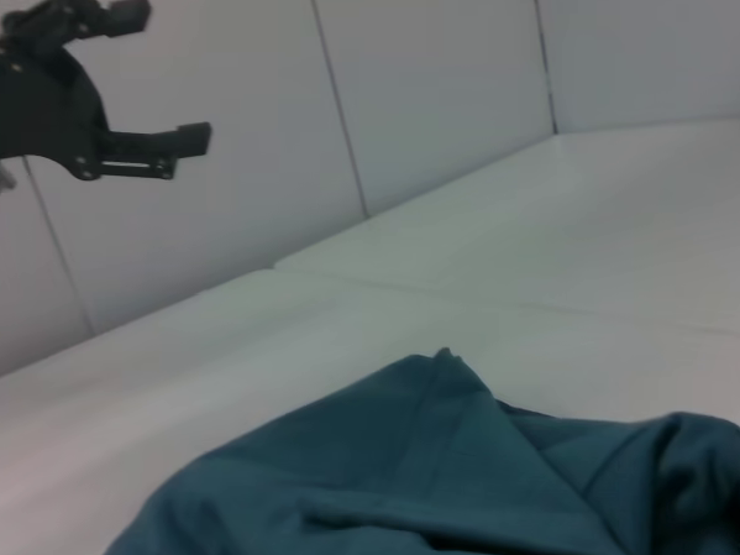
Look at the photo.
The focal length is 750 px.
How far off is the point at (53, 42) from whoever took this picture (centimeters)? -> Somewhere near 48.2 cm.
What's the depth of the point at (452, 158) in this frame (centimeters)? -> Depth: 118.8 cm.
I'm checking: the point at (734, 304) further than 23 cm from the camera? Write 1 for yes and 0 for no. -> 1
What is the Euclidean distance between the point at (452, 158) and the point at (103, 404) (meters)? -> About 0.714 m, straight-line.
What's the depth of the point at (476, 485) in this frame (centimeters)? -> Somewhere near 35.4 cm.
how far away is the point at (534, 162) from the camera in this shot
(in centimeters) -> It's about 120.4 cm away.
